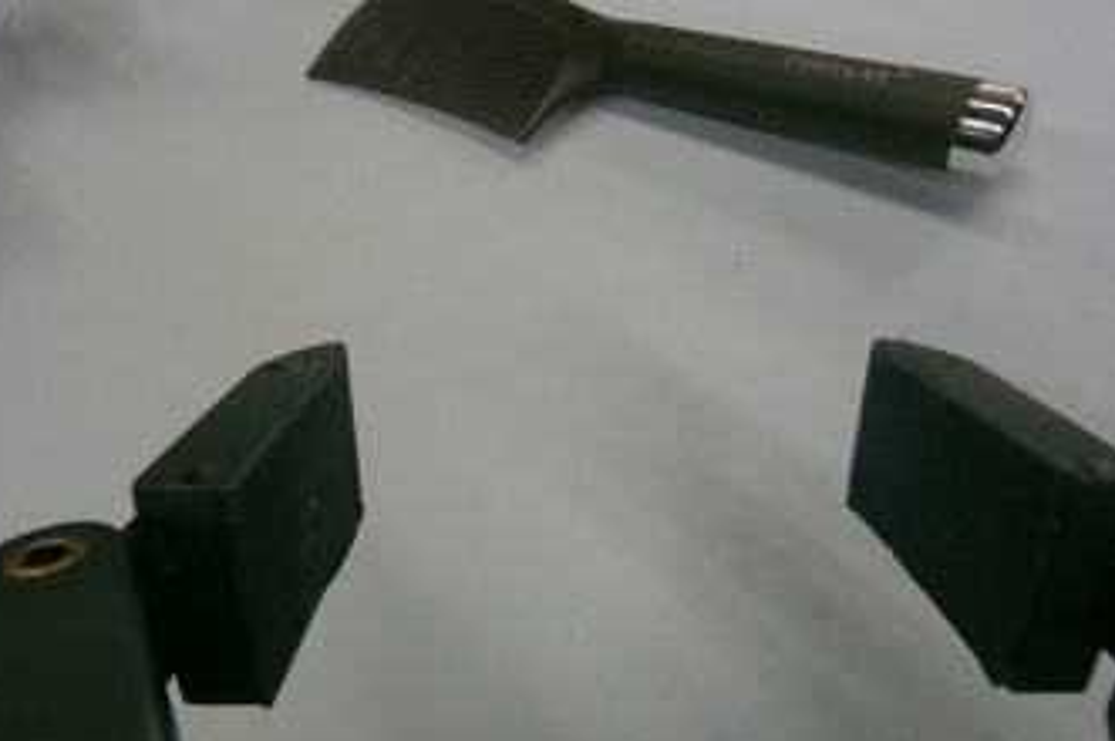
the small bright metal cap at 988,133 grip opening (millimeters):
12
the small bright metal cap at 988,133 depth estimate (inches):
6
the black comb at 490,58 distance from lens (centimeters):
22
